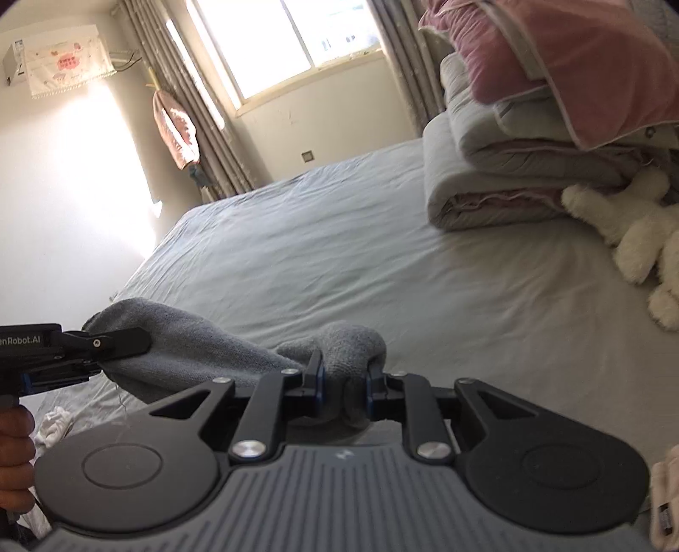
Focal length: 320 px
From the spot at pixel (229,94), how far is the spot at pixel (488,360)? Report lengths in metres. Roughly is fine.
2.64 m.
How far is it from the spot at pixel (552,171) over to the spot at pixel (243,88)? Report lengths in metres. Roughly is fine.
2.50 m.
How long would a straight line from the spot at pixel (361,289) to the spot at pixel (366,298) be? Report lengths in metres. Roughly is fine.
0.03 m.
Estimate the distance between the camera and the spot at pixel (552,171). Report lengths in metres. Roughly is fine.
0.47 m.
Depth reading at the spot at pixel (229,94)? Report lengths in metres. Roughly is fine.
2.13 m.
